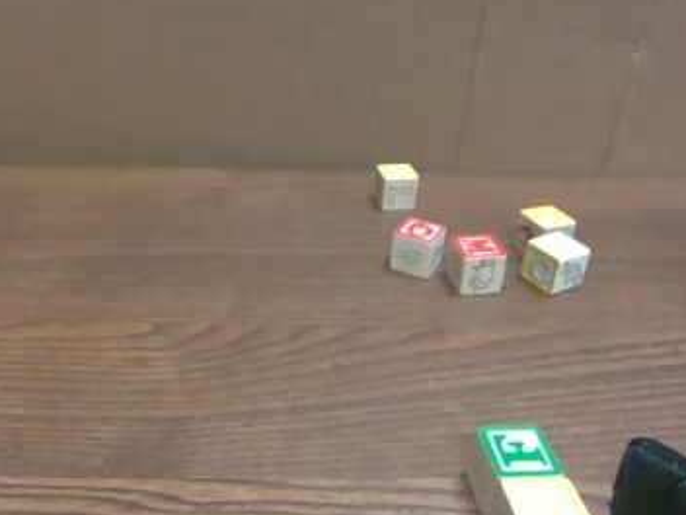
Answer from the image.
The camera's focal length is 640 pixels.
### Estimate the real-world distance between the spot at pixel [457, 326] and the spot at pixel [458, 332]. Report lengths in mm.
7 mm

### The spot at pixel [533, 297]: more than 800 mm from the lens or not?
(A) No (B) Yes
A

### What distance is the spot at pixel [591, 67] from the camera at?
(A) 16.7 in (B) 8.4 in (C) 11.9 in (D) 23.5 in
D

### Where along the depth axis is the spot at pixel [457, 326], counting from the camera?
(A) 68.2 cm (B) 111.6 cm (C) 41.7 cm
C

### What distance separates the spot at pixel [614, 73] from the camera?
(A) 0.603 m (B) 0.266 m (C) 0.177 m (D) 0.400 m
A

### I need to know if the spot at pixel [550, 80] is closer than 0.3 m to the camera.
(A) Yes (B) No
B

